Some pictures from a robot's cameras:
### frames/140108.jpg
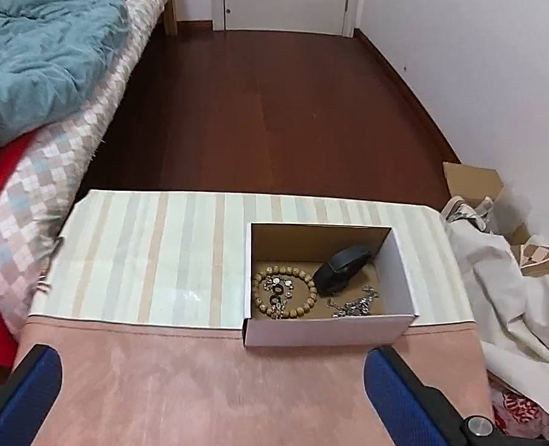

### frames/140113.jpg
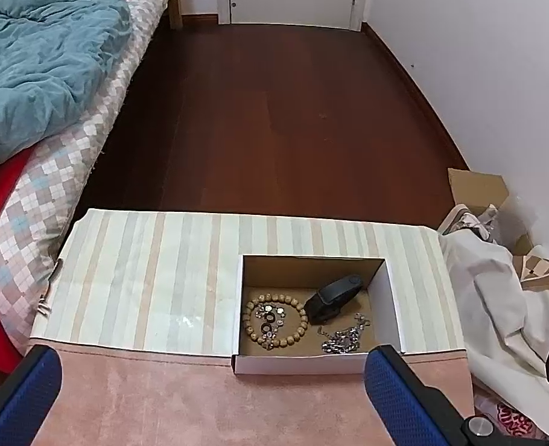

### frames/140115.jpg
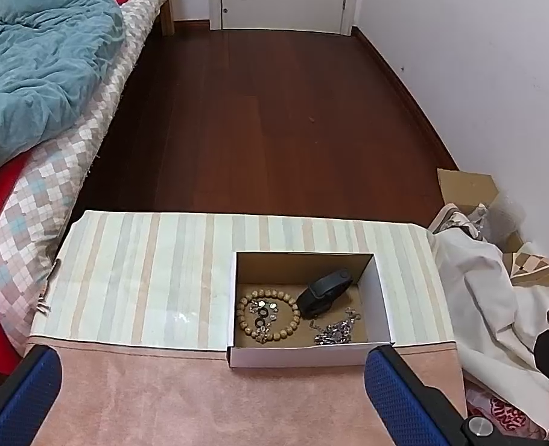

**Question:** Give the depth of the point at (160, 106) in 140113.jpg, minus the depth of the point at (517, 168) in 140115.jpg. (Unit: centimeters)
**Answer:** 51.0cm

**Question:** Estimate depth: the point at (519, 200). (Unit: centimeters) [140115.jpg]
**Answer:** roughly 96.2cm

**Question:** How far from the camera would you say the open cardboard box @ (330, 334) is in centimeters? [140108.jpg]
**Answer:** roughly 37.4cm

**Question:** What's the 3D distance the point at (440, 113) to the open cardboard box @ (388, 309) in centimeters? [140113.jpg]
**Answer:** roughly 134.1cm

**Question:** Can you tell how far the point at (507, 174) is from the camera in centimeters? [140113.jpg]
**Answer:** roughly 104.3cm

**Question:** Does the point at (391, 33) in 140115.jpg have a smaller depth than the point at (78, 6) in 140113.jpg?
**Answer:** no

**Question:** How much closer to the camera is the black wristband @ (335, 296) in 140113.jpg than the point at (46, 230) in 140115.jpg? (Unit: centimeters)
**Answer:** 10.3cm

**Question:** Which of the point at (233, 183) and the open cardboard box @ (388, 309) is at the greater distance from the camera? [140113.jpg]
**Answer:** the point at (233, 183)

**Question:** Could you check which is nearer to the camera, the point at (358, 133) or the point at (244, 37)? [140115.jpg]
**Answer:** the point at (358, 133)

